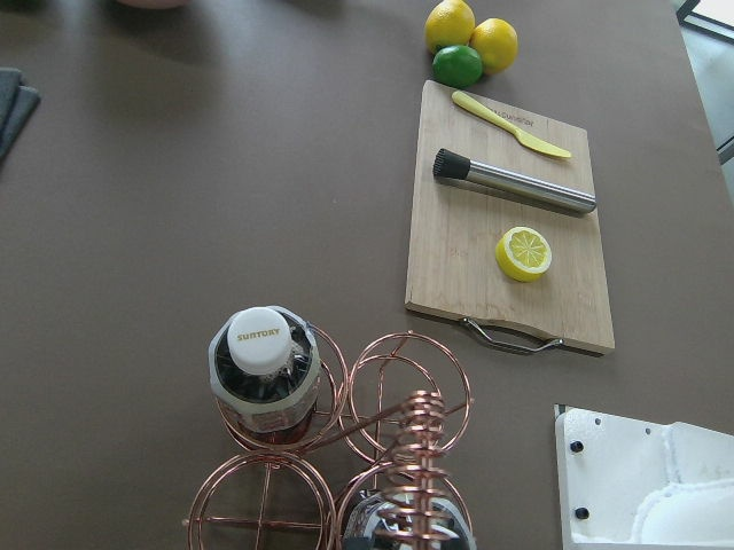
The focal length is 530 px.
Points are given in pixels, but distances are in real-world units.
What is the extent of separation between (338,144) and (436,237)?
0.523ft

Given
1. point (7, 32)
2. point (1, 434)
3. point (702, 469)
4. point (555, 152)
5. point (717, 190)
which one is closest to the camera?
point (1, 434)

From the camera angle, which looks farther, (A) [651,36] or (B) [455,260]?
(A) [651,36]

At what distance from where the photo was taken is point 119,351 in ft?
1.48

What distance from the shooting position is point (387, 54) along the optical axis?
2.344ft

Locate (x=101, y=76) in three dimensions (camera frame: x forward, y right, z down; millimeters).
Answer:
(571, -286, -217)

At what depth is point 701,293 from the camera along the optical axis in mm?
676

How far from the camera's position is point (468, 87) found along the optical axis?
72.8 centimetres

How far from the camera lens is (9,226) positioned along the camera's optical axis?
1.550ft

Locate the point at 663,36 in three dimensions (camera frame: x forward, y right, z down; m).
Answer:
(0.945, 0.526, -0.431)

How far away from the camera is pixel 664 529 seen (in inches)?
18.34

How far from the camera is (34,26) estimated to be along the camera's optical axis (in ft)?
1.89

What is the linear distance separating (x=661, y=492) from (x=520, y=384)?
16.1 cm

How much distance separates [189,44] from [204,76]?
0.169ft

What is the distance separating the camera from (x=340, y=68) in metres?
0.68

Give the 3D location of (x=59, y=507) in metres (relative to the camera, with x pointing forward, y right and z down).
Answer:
(0.390, -0.227, 0.168)

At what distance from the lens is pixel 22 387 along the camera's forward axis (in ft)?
1.37

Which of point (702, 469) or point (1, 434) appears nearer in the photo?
point (1, 434)

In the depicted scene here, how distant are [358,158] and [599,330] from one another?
1.087 feet

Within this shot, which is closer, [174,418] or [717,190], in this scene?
[174,418]

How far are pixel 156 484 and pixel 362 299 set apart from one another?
245 millimetres

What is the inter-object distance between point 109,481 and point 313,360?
0.20 metres

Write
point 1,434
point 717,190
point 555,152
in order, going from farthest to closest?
point 717,190, point 555,152, point 1,434
